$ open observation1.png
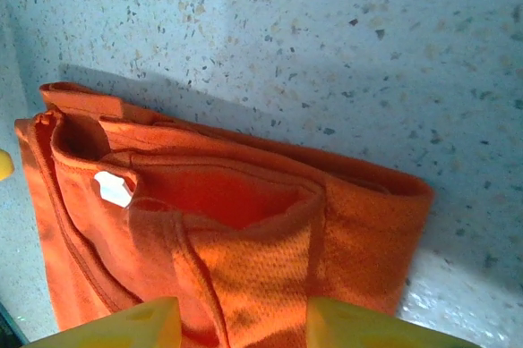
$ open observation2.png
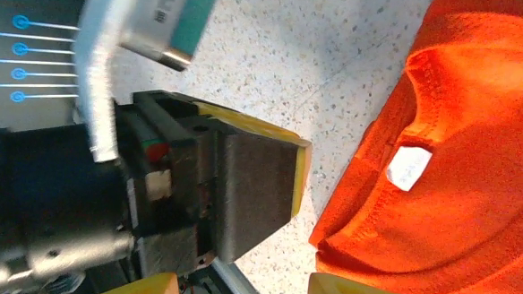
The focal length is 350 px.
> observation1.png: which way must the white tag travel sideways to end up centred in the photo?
right
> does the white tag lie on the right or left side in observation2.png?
right
